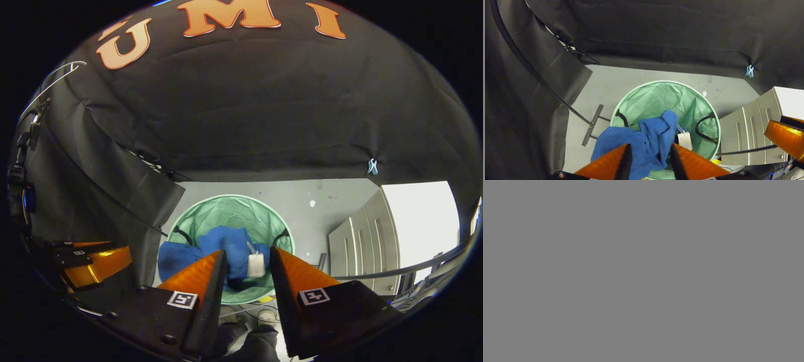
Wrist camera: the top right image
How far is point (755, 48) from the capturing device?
0.725 m

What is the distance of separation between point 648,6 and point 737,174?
28.45 inches

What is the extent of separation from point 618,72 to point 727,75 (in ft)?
3.094

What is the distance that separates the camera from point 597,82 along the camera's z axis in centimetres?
100.5

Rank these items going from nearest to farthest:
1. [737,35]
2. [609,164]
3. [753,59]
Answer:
1. [609,164]
2. [737,35]
3. [753,59]

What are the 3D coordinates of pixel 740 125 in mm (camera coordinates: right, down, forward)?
(515, 223, 592)

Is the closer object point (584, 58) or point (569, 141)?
point (569, 141)

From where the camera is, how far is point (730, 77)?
1093mm

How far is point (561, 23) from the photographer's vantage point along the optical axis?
23.85 inches

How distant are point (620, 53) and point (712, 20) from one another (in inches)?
24.95

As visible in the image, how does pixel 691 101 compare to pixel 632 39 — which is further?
pixel 632 39

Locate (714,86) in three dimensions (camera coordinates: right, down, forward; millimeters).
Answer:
(581, -30, 1048)

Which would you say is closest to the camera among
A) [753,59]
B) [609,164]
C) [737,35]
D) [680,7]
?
[609,164]

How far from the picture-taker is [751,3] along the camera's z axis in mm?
424

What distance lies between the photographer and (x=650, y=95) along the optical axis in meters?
0.583

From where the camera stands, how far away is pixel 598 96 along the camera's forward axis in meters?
0.957

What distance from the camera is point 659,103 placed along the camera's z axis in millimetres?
653

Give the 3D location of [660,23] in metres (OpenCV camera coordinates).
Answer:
(0.082, -0.404, 0.656)

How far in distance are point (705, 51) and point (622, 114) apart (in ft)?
2.392

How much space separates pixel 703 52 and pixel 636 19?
51.0 centimetres

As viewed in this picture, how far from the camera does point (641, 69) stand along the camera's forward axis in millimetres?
1069

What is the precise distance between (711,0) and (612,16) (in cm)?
51.2

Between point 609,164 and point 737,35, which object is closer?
point 609,164
